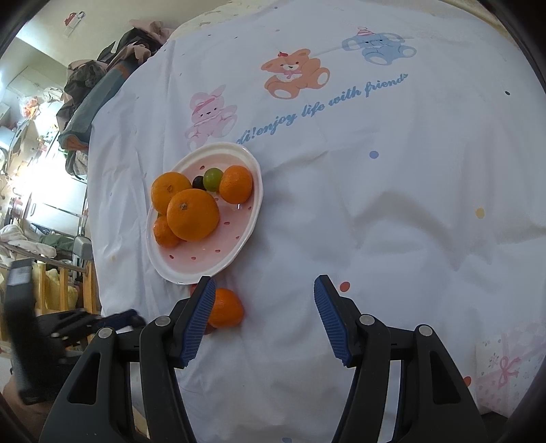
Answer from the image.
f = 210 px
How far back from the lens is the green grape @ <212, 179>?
Approx. 0.258 metres
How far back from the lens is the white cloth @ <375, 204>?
Approx. 0.175 metres
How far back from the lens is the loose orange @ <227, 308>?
Approx. 0.190 metres
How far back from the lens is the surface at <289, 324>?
Approx. 0.178 metres
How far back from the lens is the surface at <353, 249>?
Approx. 0.178 metres
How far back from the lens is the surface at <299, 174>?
Approx. 0.219 metres
